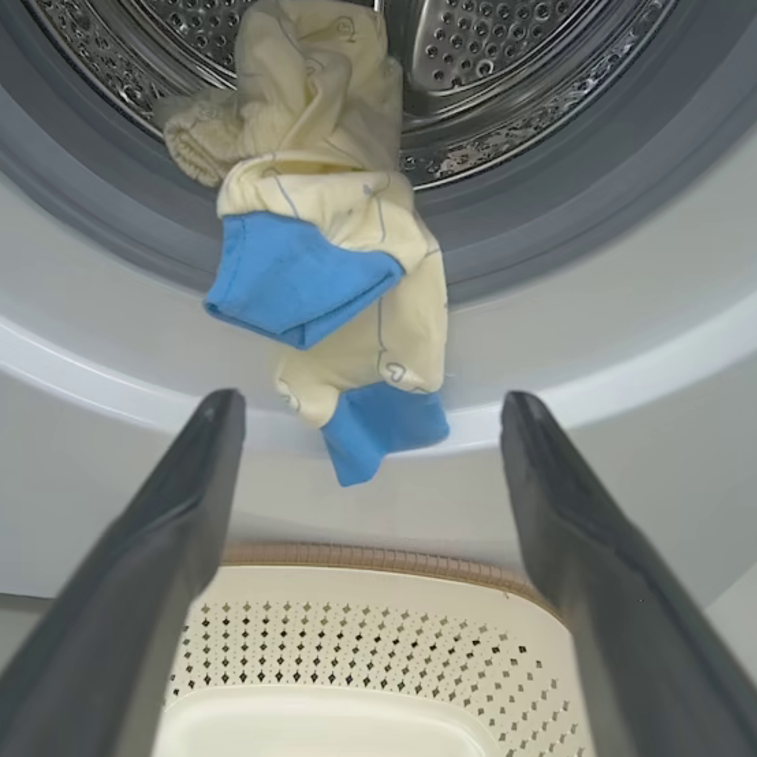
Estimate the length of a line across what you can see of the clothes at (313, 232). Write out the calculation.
Actual span ~ 19.7 cm
Edge pixels: (257, 4), (373, 474)
Apparent span = sqrt((373 - 257)**2 + (474 - 4)**2) = 484 px
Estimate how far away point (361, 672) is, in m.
0.436
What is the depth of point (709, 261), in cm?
26.2
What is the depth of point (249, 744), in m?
0.417
